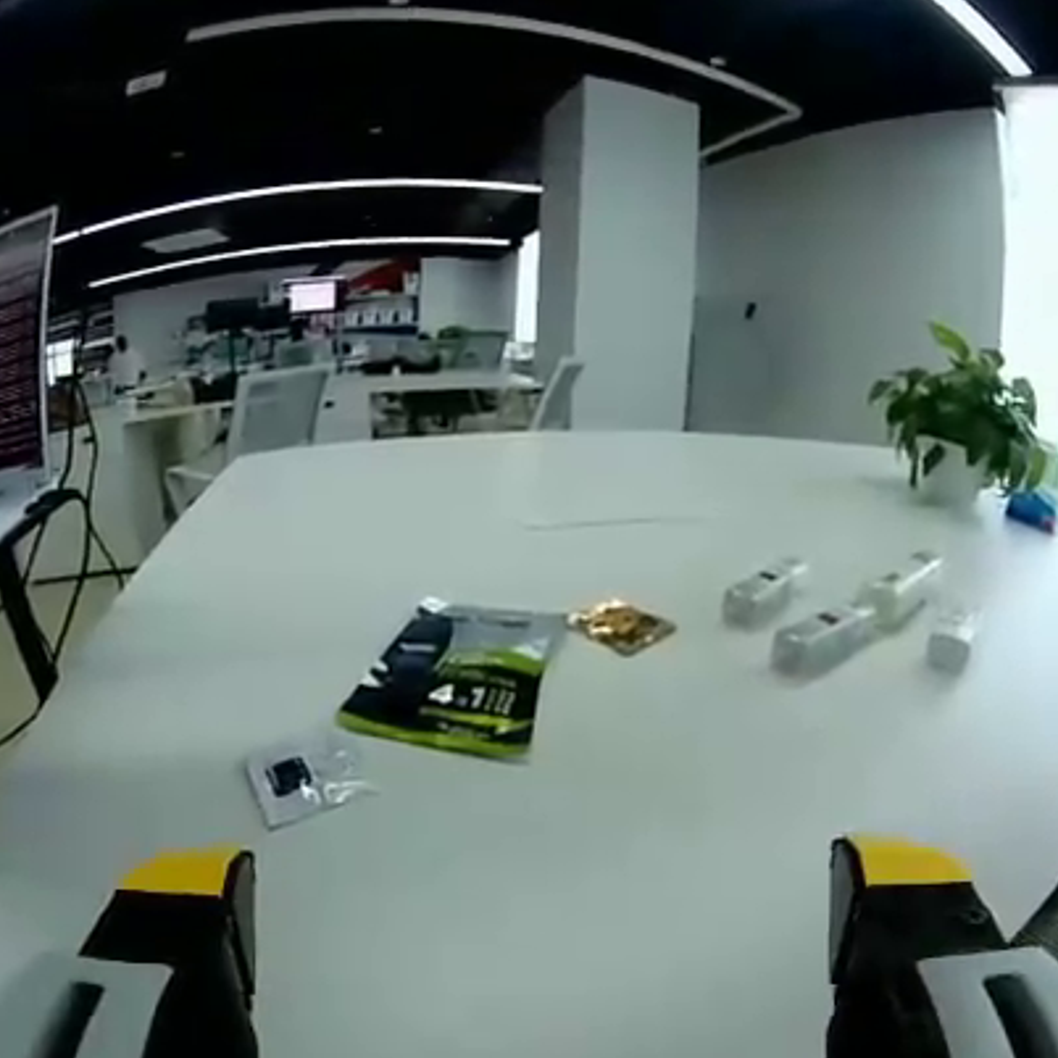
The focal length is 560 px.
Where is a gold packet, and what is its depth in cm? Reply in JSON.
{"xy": [614, 622], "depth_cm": 43.3}
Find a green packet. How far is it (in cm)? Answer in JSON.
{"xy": [456, 685], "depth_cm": 35.0}
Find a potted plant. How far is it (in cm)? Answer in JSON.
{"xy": [951, 411], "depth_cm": 78.2}
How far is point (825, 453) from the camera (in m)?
1.226
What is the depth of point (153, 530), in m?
2.251
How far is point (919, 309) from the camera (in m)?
2.052
